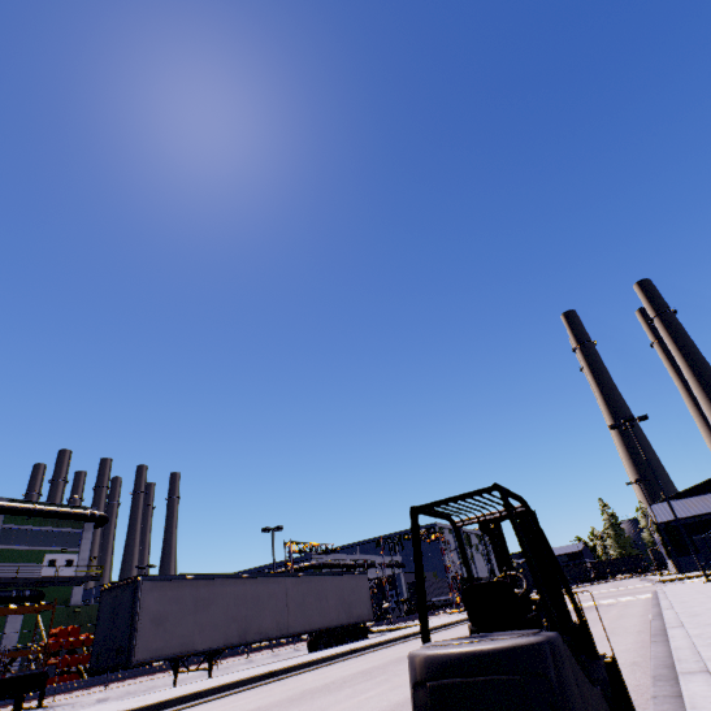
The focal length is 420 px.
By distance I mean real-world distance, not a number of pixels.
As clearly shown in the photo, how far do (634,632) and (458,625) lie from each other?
16.6 meters

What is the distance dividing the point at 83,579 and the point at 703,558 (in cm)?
6693

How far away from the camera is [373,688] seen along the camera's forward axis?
349 inches

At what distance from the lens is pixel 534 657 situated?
245 centimetres

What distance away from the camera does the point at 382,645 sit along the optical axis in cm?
1843

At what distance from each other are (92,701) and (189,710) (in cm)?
1063

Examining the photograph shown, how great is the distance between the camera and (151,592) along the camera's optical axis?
1512 cm

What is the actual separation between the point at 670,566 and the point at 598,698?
3173 inches

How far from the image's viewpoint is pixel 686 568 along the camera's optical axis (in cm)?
4793

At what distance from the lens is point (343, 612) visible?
74.9ft

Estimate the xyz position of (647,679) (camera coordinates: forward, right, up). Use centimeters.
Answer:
(605, 443, -493)

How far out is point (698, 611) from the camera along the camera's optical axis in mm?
10676

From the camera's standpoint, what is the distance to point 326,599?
22.2 meters

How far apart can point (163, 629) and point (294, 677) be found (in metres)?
5.54

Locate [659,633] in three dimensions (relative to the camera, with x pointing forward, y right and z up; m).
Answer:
(9.52, 7.20, -6.63)

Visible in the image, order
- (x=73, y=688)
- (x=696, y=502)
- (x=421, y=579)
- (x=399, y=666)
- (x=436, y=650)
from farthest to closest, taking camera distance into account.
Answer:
1. (x=696, y=502)
2. (x=73, y=688)
3. (x=399, y=666)
4. (x=421, y=579)
5. (x=436, y=650)

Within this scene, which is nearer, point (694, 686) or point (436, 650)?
point (436, 650)

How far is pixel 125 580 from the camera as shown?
50.6ft

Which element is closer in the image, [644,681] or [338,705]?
[644,681]

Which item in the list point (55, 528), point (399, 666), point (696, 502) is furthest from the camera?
point (696, 502)

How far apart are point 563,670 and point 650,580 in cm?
6365

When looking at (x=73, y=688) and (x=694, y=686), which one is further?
(x=73, y=688)

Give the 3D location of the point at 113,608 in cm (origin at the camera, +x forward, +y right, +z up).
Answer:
(1512, -905, -956)
